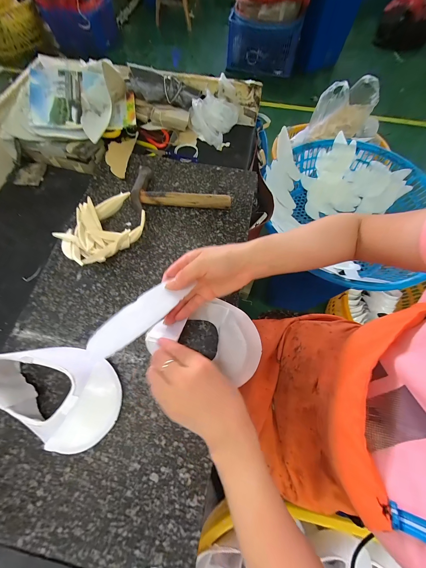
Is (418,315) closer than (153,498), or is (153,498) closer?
(418,315)

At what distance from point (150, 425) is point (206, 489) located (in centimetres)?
10.5

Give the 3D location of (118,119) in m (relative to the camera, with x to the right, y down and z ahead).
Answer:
(-0.203, -0.355, 0.470)

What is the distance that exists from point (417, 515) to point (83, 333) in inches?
16.03

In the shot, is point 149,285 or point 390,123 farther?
point 390,123

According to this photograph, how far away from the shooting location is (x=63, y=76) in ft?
1.511

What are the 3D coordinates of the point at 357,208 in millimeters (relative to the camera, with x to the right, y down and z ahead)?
(501, -262, 754)

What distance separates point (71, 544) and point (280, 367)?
0.373m

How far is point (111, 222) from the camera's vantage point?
1.382ft

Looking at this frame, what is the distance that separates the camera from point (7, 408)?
0.873 ft

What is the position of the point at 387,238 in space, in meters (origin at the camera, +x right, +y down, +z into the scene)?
(0.229, -0.060, 0.286)

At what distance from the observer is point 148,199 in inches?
16.53

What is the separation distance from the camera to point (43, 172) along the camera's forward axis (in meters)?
0.476

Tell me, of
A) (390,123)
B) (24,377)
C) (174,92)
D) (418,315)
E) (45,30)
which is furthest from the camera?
(45,30)

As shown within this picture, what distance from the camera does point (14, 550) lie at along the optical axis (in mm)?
253

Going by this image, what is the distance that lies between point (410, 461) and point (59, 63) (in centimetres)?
84.8

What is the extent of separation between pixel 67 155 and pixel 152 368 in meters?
0.479

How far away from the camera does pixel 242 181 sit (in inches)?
18.15

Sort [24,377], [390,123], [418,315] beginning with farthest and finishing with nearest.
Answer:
[390,123] → [24,377] → [418,315]

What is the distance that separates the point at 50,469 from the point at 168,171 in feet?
1.738

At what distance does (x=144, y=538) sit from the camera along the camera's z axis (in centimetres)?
26.0

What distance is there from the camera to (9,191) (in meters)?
0.464
